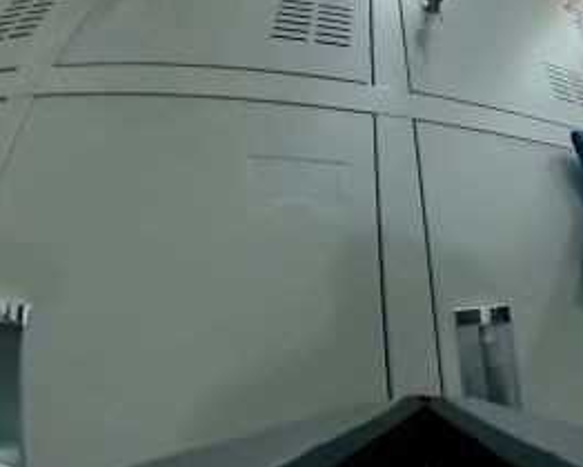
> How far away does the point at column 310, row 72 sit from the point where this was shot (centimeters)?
Roughly 25.4 centimeters from the viewpoint.
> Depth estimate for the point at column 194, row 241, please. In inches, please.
Depth: 8.0 inches.
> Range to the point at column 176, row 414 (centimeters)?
It's about 16.9 centimeters away.
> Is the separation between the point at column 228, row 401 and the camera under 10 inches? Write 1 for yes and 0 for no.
1
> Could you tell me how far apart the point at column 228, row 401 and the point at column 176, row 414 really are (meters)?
I get 0.028 meters.
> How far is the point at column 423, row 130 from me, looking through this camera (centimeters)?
It's roughly 23.6 centimeters from the lens.
